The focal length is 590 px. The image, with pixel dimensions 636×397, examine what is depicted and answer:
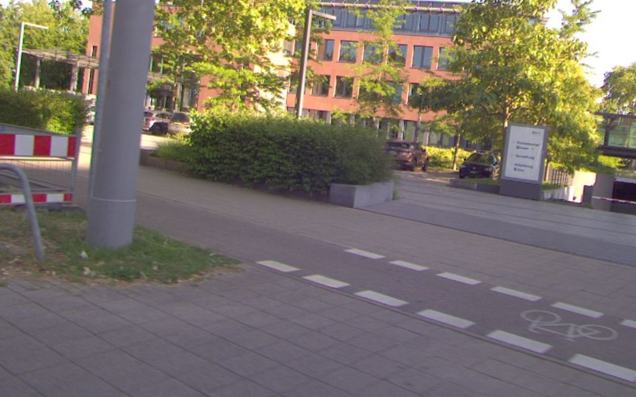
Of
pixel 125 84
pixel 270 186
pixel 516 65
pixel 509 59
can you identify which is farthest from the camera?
pixel 516 65

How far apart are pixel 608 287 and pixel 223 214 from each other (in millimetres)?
6063

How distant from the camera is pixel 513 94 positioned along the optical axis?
2002 centimetres

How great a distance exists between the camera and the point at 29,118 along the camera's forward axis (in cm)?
2163

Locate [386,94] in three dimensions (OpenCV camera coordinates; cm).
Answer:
(475, -686, 4040)

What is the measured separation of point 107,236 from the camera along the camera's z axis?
645 centimetres

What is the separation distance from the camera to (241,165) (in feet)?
46.3

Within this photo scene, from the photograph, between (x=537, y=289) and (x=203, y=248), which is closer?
(x=537, y=289)

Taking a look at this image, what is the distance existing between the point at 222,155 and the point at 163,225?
5954 millimetres

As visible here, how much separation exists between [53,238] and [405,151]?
26823 millimetres

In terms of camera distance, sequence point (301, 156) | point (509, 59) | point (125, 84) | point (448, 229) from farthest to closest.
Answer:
point (509, 59), point (301, 156), point (448, 229), point (125, 84)

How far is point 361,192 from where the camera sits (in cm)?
1217

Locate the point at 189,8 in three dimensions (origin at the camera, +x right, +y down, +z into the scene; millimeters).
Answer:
(-3433, -5023, 16785)

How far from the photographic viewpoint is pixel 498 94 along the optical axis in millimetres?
20433

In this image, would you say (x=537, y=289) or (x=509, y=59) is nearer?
(x=537, y=289)

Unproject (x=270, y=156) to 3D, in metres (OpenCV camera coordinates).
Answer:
(-1.01, -0.90, 13.45)

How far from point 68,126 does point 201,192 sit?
12517mm

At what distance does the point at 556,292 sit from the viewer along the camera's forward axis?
6.44 m

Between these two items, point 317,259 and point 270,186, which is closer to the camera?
point 317,259

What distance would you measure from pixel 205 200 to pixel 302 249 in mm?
4357

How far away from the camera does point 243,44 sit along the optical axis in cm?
1873

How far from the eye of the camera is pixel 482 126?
997 inches

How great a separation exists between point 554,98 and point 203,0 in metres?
11.5
